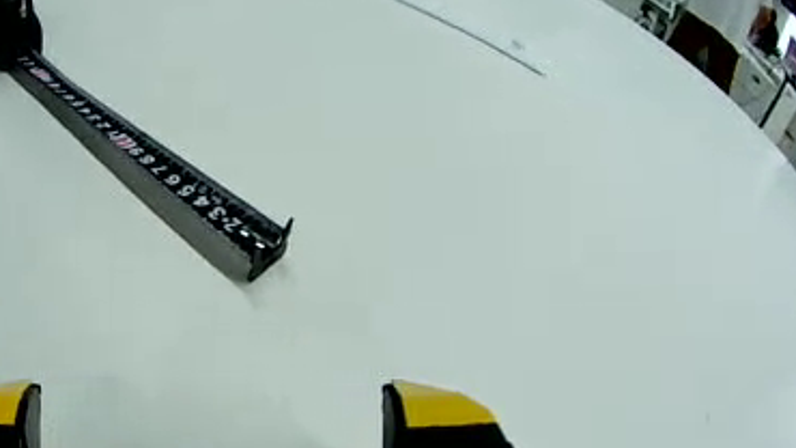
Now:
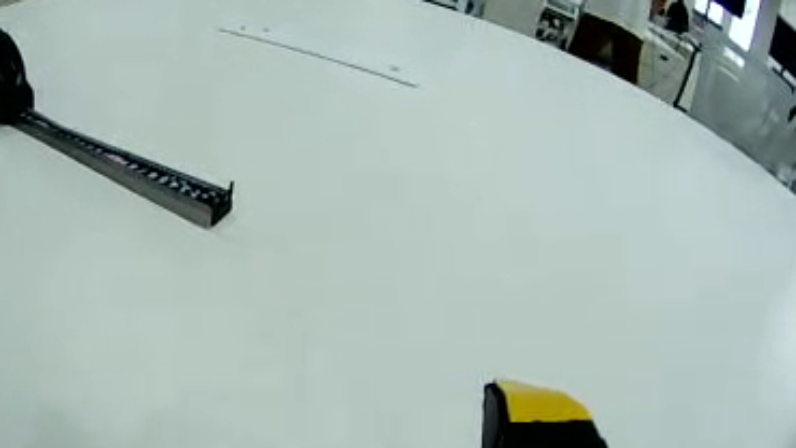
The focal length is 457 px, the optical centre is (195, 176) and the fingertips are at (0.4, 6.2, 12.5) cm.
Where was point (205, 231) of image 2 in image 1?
[241, 288]
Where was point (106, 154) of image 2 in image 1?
[115, 132]
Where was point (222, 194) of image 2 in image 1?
[273, 235]
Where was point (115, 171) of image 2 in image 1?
[123, 164]
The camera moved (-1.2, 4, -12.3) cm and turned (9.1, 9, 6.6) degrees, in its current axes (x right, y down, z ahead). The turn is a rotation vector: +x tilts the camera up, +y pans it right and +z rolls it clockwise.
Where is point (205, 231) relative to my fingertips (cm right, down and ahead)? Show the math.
In image 1: (241, 288)
Lens distortion: small
Without the rotation = (241, 288) rotated by (-9.1, -9, -6.6) degrees = (187, 366)
Shift in y = 366 - 231 = 135 px
Pixels from centre = 366 - 176 = 190 px
Depth = (focal length * move down - pixels from centre * move ahead) / shift = (457 * 4 - 190 * (-12.3)) / 135 = (1828 - (-2337)) / 135 = 4165 / 135 = 30.9 cm
Right of the camera = (x - centre x) * depth / focal length = (205 - 195) * 30.9 / 457 = 0.7 cm
Down from the camera = (y - centre y) * depth / focal length = (231 - 176) * 30.9 / 457 = 3.7 cm
From the fingertips = (right, down, depth) - fingertips = (0.7, 3.7, 30.9) - (0.4, 6.2, 12.5) = (0.3, -2.5, 18.4) cm
Would the fingertips close on that exact spot? no
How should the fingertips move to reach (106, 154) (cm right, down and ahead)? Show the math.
In image 1: (115, 132)
Lens distortion: small
Without the rotation = (115, 132) rotated by (-9.1, -9, -6.6) degrees = (38, 219)
Shift in x = 38 - 106 = -68 px
Pixels from centre = 38 - 195 = -157 px
Depth = (focal length * move right - pixels from centre * move ahead) / shift = (457 * (-1.2) - (-157) * (-12.3)) / (-68) = (-548.4 - 1931.1) / (-68) = -2479.5 / (-68) = 36.5 cm
Right of the camera = (x - centre x) * depth / focal length = (106 - 195) * 36.5 / 457 = -7.1 cm
Down from the camera = (y - centre y) * depth / focal length = (154 - 176) * 36.5 / 457 = -1.8 cm
From the fingertips = (right, down, depth) - fingertips = (-7.1, -1.8, 36.5) - (0.4, 6.2, 12.5) = (-7.5, -8.0, 24.0) cm
Would the fingertips close on that exact spot? no
